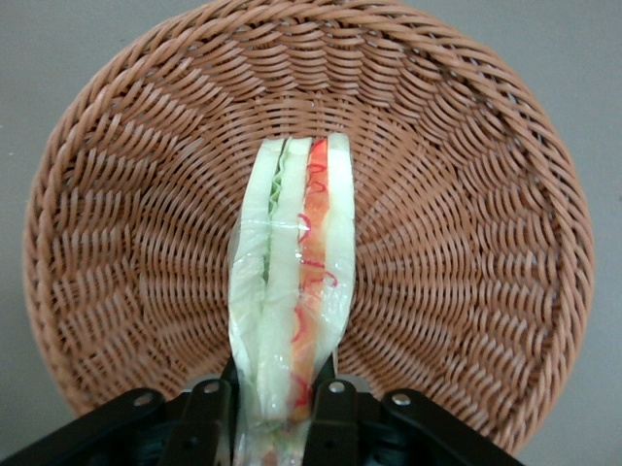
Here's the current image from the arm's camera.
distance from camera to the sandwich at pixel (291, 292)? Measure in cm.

14.0cm

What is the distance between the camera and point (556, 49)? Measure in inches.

8.7in

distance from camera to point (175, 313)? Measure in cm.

24.2cm

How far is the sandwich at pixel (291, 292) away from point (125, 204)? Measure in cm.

14.0cm

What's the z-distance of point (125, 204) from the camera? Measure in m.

0.225m

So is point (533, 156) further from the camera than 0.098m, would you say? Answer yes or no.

yes

